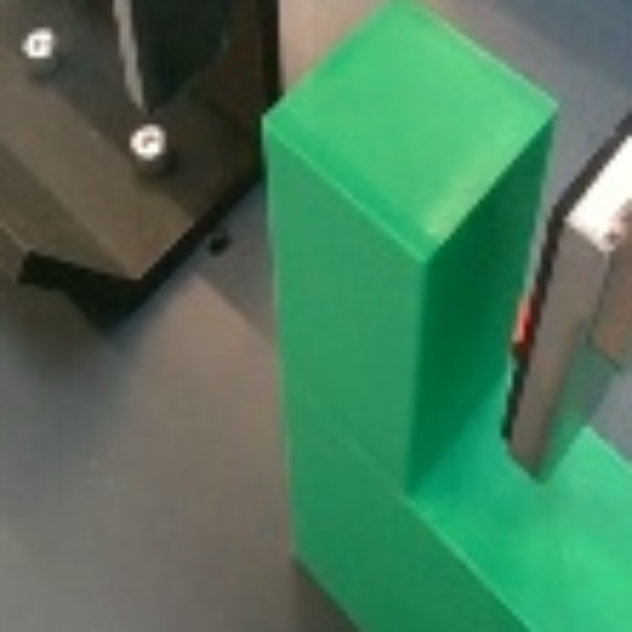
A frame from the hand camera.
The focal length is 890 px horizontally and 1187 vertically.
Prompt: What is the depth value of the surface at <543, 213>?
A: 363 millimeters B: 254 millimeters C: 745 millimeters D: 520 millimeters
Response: B

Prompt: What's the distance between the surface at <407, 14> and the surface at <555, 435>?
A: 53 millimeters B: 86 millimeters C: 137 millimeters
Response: A

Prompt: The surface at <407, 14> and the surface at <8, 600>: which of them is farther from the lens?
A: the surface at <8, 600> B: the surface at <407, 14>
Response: A

